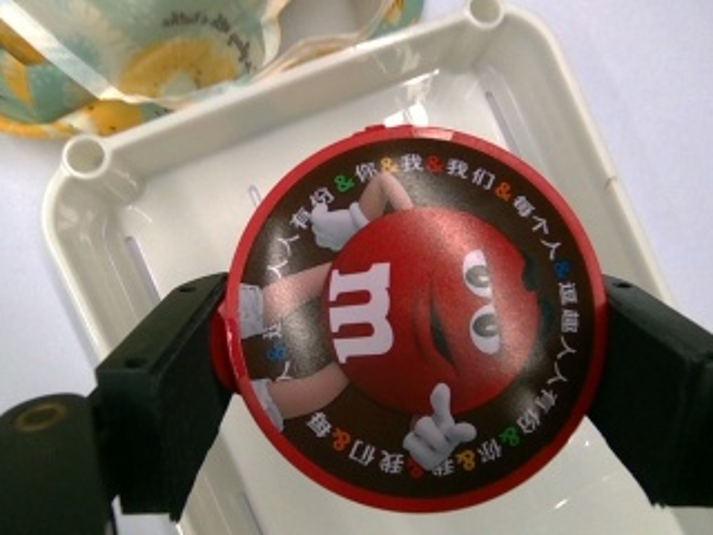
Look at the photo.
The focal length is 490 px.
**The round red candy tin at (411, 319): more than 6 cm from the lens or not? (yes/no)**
yes

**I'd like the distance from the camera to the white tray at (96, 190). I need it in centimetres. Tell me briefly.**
I'd estimate 18.2 cm.

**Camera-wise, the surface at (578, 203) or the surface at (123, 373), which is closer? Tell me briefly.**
The surface at (123, 373) is closer.

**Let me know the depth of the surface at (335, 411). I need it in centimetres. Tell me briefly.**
That's 8.1 cm.

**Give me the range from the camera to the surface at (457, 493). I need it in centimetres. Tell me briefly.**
The depth is 8.0 cm.

